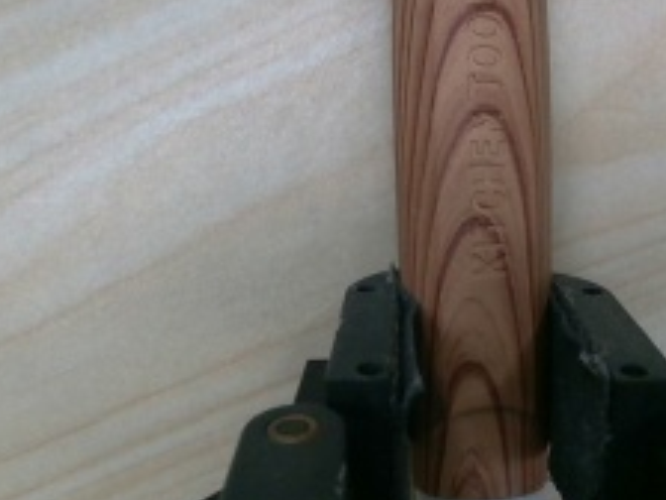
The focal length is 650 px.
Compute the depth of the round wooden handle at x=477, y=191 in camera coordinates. 3.4 in
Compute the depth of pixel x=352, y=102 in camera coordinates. 4.5 in
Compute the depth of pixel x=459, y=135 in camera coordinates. 3.4 in
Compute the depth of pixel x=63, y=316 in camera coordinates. 4.8 in
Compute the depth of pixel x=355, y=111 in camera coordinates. 4.5 in
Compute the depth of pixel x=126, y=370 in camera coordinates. 4.8 in
